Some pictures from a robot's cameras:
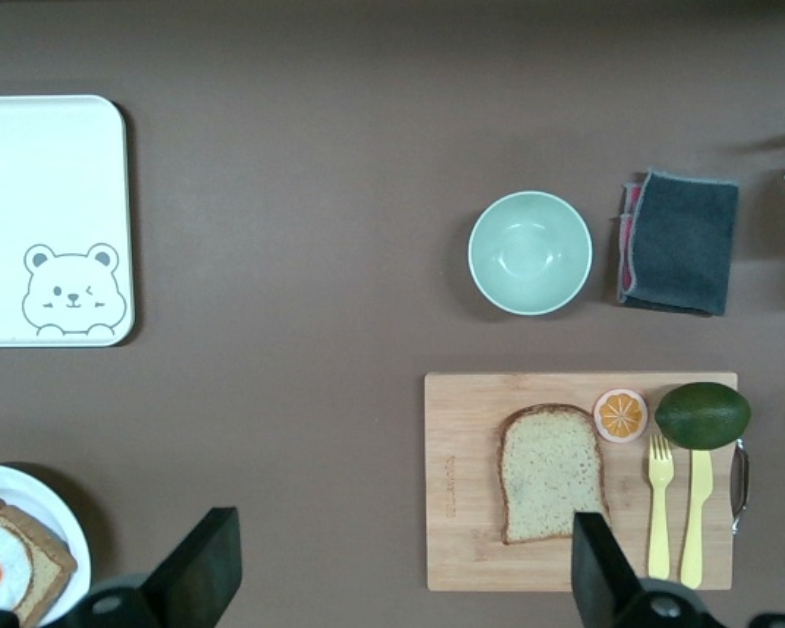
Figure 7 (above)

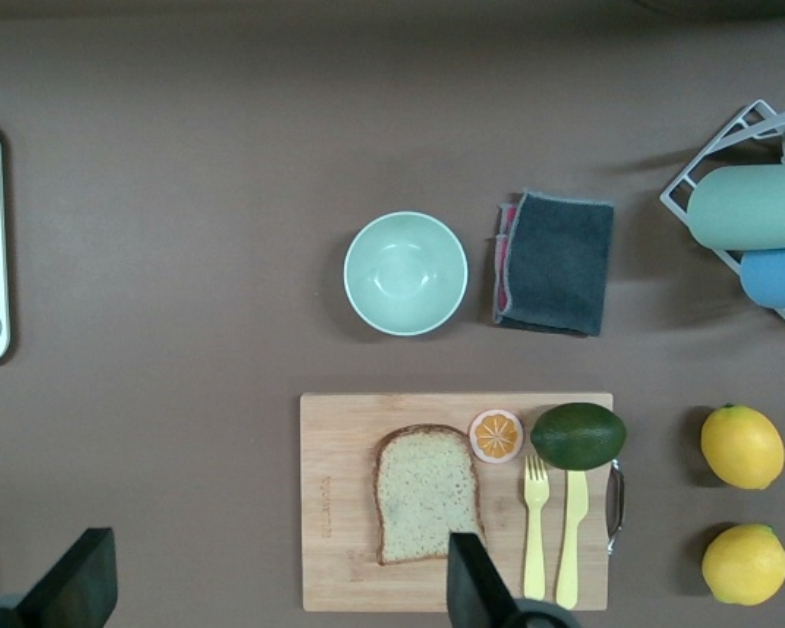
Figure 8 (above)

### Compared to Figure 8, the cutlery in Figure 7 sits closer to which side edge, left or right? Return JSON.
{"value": "right"}

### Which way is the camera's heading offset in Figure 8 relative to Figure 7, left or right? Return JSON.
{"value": "right"}

